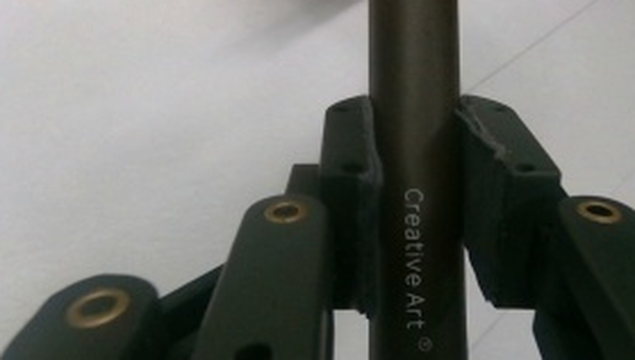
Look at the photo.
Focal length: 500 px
Distance of the handle @ (x=415, y=197) from the lens? A rough figure will do.
about 9 centimeters

Compute the depth of the spot at (x=360, y=285) in camera coordinates. A rough figure will do.
about 8 centimeters

please estimate depth for the spot at (x=372, y=167)
A rough figure will do.
about 8 centimeters

Tell me which of the spot at (x=472, y=172) and the spot at (x=165, y=267) sits nearer to the lens.
the spot at (x=472, y=172)

Determine the distance from the spot at (x=310, y=76) to the handle @ (x=415, y=197). A rough figure will do.
about 18 centimeters

Tell me how far into the scene the spot at (x=246, y=131) sits, measured from the camera. A rough figure will do.
about 25 centimeters

Please give distance of the spot at (x=372, y=167) from the spot at (x=579, y=35). A rough figure will do.
about 28 centimeters

